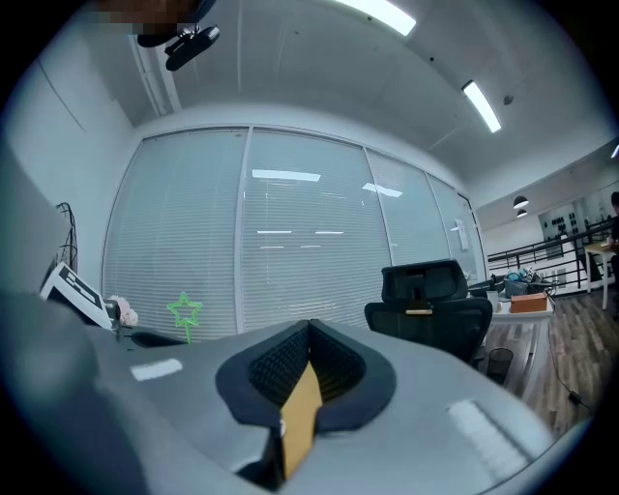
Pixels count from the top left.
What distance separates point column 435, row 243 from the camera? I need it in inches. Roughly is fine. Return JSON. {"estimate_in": 54}
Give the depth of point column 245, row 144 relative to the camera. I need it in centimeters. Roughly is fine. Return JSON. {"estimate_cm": 97}
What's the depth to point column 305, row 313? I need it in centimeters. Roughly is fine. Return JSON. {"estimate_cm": 83}
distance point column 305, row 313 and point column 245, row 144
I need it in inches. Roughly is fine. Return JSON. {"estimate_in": 52}
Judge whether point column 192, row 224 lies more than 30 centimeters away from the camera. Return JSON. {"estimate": true}
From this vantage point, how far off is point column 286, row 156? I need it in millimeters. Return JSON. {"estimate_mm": 1037}
